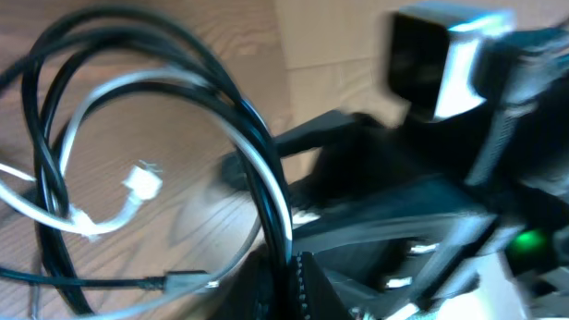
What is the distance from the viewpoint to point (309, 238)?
10.0 cm

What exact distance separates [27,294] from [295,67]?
2.428 feet

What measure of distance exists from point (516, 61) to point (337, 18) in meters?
0.72

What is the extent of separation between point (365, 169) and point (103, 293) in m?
0.30

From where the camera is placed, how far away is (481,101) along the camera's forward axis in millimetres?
120

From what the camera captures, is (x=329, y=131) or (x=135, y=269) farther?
(x=135, y=269)

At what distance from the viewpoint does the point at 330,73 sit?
0.81 metres

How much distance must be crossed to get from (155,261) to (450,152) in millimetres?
358

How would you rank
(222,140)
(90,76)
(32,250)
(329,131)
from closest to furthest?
(329,131) → (32,250) → (90,76) → (222,140)

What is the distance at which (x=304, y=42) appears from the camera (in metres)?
0.80

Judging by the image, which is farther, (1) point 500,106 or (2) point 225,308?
(1) point 500,106

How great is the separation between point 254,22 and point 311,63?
0.21m

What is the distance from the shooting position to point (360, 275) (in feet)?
0.41

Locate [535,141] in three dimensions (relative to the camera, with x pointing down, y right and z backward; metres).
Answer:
(-0.009, 0.124, -0.147)

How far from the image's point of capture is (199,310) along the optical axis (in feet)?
1.47

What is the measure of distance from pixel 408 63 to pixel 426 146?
4.7 cm

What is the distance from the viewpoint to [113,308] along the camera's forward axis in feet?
1.03

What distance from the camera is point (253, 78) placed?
65.3 centimetres

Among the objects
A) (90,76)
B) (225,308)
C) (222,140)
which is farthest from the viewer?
(222,140)

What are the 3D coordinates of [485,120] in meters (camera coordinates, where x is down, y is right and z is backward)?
(-0.017, 0.085, -0.126)

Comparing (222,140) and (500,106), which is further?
(222,140)

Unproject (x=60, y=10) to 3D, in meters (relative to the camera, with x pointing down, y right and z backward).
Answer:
(-0.139, -0.209, -0.277)

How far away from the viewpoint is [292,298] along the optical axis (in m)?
0.08
